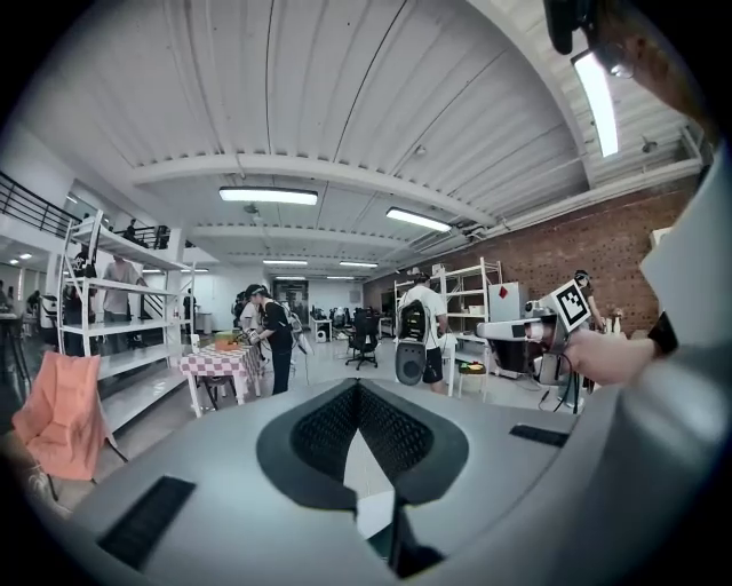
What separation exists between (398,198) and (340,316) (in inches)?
142.01

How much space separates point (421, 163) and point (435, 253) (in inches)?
118.99

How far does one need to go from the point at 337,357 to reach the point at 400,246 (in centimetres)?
319.2

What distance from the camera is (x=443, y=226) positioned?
8.488 feet

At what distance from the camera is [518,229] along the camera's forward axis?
2.421 metres

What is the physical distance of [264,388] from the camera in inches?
88.15

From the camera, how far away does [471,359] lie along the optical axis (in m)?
2.812

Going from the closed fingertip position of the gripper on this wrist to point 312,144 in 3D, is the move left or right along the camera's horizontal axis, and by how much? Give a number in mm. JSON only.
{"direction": "left", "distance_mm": 535}

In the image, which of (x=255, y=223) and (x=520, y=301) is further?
(x=255, y=223)

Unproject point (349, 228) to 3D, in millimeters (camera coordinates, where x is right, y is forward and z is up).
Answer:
(-295, 3597, 1424)

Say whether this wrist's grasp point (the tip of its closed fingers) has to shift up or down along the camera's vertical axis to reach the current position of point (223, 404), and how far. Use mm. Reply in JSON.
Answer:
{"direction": "down", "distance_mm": 1362}

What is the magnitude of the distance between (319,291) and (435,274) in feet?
10.943

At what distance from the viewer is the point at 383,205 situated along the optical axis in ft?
8.961

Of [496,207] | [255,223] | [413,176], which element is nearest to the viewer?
[413,176]

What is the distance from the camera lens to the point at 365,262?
5.143 m

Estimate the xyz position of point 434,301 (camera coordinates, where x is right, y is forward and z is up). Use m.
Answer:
(0.789, 1.832, -0.086)

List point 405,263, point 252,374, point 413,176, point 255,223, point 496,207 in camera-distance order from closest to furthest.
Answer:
1. point 252,374
2. point 413,176
3. point 496,207
4. point 255,223
5. point 405,263

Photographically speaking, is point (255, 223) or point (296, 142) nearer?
point (296, 142)

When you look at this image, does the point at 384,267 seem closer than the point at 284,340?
No

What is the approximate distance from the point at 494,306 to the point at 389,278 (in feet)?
11.528

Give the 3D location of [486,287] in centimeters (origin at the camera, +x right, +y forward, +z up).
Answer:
(227.8, 278.2, 11.1)

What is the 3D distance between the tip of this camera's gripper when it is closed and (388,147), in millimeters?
2166

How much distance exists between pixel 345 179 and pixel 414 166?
0.866 meters

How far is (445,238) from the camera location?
3.443m

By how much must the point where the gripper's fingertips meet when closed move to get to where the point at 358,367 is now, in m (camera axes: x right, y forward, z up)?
(-0.094, 3.092, -1.392)

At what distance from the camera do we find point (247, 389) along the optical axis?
138.8 cm

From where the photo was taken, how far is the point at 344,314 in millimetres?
5136
